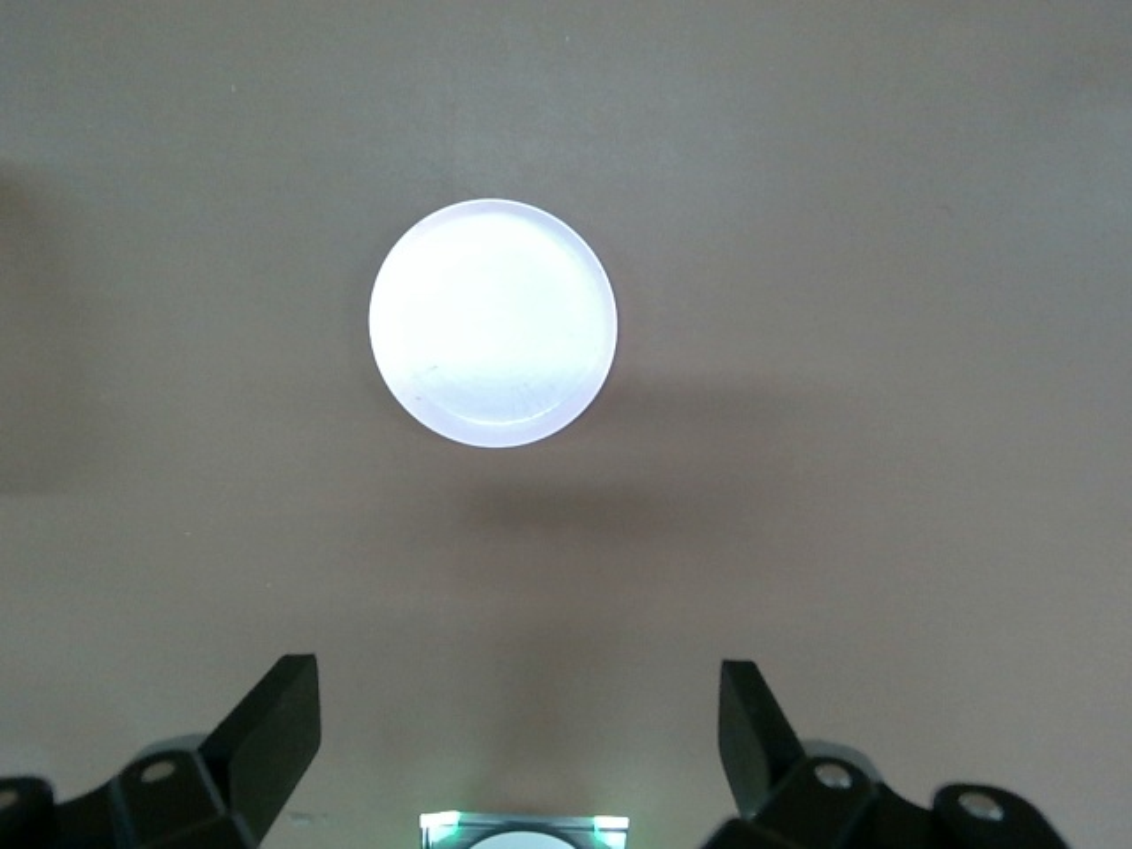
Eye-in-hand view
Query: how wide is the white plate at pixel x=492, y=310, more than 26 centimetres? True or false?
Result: false
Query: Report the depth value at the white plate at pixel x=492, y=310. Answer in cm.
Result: 52.0 centimetres
